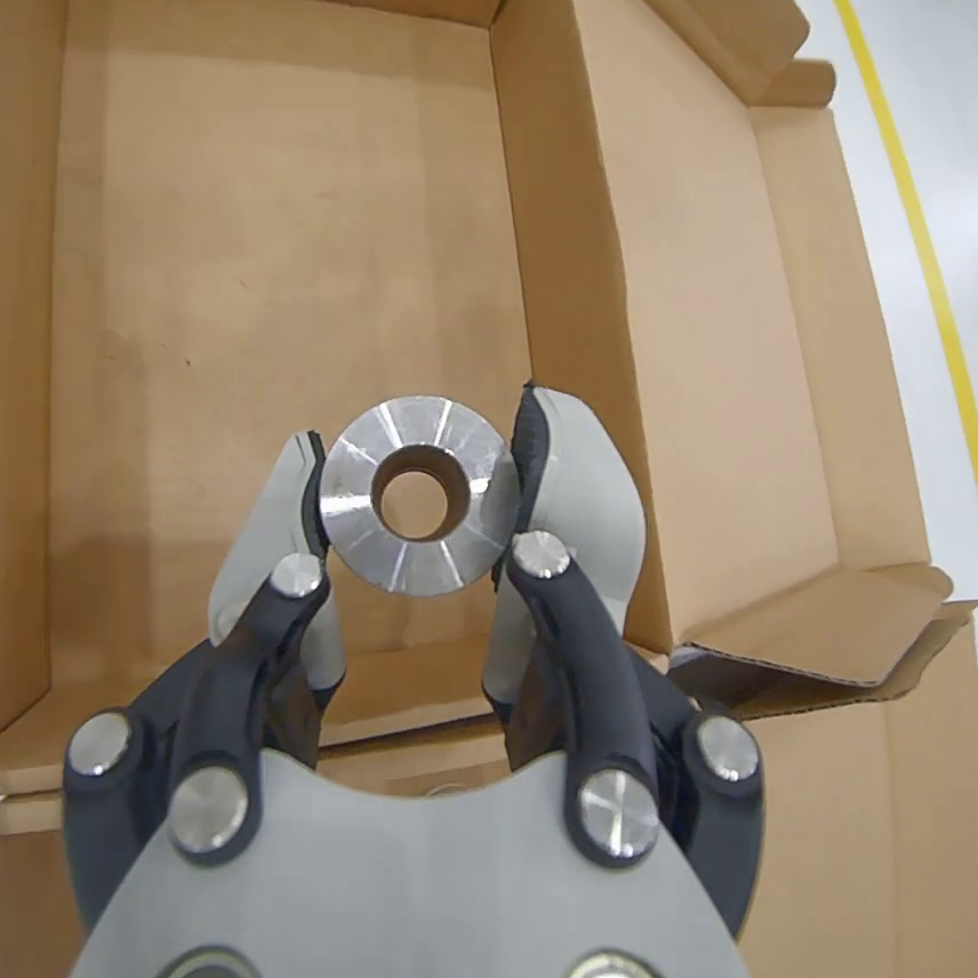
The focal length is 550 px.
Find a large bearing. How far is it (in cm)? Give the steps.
Pixel: (429, 433)
Edge pixels: (419, 397), (419, 595)
Span in the image = 595 - 397 = 198 px
Physical span ≈ 4.1 cm
Distance from the camera = focal length × physical span / span in the image = 550 × 4.1 / 198 = 11.4 cm
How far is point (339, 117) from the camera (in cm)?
25.3
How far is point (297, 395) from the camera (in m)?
0.229
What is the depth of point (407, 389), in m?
0.241
